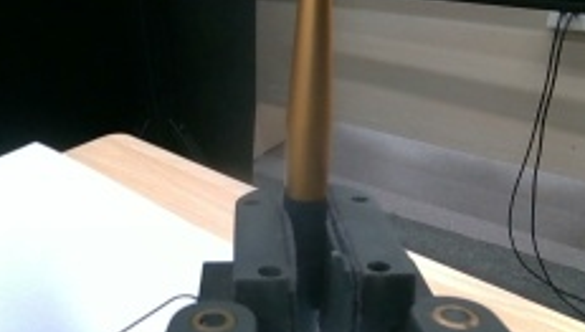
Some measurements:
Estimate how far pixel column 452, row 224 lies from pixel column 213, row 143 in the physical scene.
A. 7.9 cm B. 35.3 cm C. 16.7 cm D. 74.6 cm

D.

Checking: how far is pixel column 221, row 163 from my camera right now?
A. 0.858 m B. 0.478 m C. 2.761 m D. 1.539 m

D.

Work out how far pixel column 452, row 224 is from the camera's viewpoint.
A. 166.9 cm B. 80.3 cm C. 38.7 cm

A.

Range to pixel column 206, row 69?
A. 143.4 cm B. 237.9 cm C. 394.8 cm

A.

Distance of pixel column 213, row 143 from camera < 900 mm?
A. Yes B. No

B.

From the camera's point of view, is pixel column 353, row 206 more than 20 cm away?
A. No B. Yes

A.

